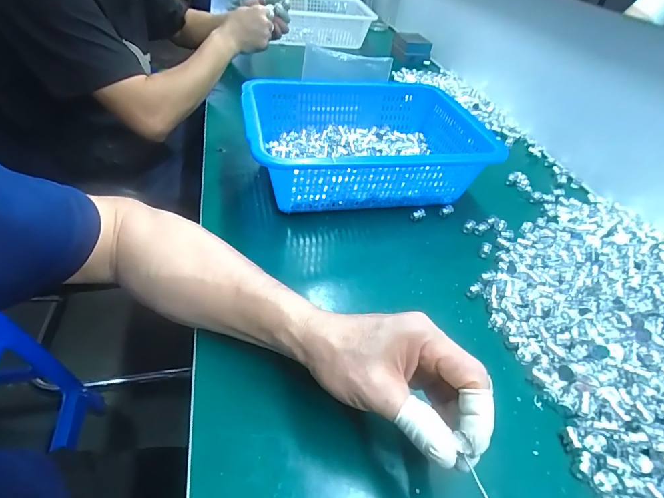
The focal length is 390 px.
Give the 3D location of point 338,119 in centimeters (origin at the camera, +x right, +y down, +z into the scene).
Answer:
(1.0, -20.1, 59.2)

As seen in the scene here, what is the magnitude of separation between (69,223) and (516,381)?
0.388 metres

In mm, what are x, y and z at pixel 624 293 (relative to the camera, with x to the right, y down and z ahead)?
(279, 41, 377)

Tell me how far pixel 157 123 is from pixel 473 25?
2.996 ft

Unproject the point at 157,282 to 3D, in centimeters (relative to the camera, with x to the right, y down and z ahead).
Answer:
(-14.5, 2.7, 32.3)

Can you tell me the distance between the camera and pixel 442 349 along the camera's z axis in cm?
24.5

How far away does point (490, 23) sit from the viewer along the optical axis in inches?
39.84

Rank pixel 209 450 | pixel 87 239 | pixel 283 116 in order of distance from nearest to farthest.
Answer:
pixel 209 450, pixel 87 239, pixel 283 116

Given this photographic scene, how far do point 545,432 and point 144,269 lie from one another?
349mm

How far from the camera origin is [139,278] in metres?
0.329

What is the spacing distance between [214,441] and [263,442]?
0.114 ft

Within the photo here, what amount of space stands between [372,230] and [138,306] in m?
0.844

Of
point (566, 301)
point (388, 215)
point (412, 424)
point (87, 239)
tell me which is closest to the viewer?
point (412, 424)

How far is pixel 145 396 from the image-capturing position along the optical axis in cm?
106.3

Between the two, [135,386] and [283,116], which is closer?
[283,116]

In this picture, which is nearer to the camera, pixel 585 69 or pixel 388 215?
pixel 388 215

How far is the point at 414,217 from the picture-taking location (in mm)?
494

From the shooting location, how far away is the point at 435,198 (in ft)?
1.662

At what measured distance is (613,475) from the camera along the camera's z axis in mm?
287

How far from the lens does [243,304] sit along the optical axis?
30.3cm

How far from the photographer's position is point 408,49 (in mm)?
979

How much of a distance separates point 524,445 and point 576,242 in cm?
26.2

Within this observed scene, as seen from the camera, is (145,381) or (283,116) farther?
(145,381)
